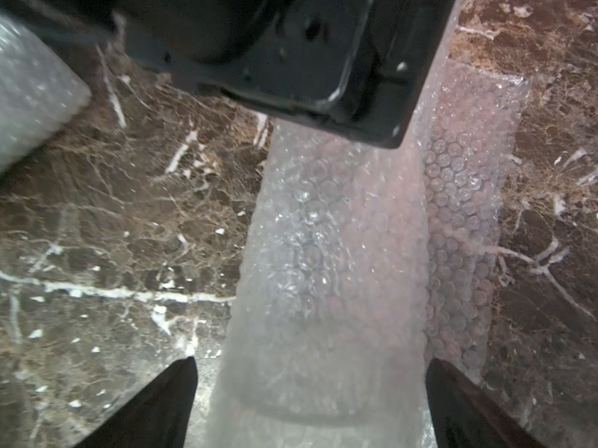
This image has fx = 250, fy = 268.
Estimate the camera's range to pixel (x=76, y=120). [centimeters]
Pixel (x=76, y=120) appears at a camera distance of 22.0 centimeters.

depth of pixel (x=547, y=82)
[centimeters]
From the viewpoint of this photo, pixel (x=547, y=82) is 20.2 centimeters away.

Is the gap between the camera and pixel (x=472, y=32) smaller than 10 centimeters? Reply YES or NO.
NO

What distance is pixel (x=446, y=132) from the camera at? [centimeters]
In camera coordinates, pixel (x=446, y=132) has a depth of 19.7 centimeters.

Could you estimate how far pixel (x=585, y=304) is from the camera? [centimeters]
Seen from the camera, pixel (x=585, y=304) lies at a depth of 16.6 centimeters.

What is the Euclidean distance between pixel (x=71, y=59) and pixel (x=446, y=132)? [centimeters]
From pixel (x=71, y=59) to pixel (x=446, y=132) it is 32.7 centimeters.

